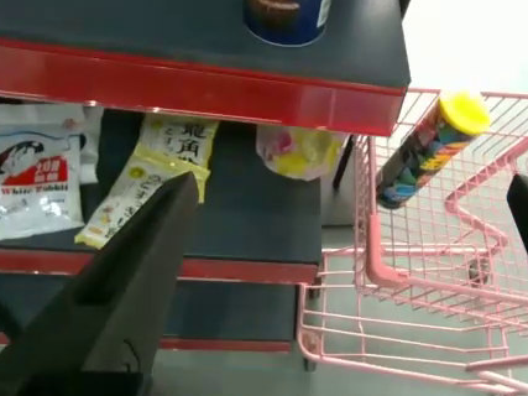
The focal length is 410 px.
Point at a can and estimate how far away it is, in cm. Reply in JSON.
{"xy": [287, 1], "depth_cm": 26.0}
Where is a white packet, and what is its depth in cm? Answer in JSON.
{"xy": [34, 130], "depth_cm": 63.3}
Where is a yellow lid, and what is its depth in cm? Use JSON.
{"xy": [463, 107], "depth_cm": 46.0}
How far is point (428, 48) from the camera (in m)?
1.824
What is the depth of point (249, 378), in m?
1.030
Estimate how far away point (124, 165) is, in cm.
68.2
